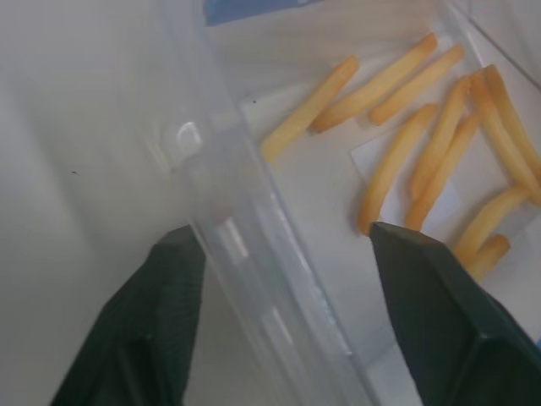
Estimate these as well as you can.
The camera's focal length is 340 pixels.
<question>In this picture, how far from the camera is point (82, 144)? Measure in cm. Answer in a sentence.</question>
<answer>Seen from the camera, point (82, 144) lies at a depth of 11.0 cm.</answer>
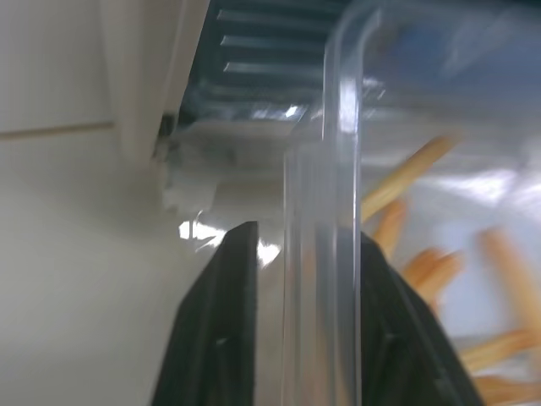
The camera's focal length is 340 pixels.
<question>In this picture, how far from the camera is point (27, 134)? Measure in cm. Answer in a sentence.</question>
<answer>Seen from the camera, point (27, 134) lies at a depth of 15.6 cm.</answer>
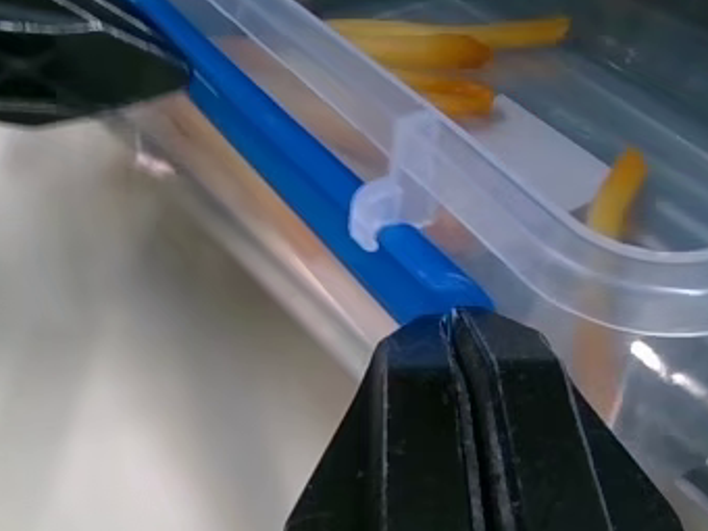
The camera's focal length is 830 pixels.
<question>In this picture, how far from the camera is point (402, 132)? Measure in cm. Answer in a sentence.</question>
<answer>Seen from the camera, point (402, 132) lies at a depth of 10.3 cm.</answer>
